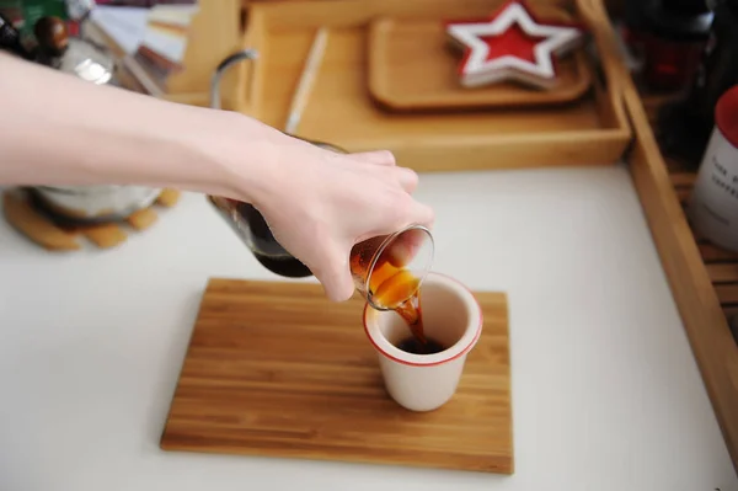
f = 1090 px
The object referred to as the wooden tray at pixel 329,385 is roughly 9 inches long.
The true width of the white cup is 4 inches.
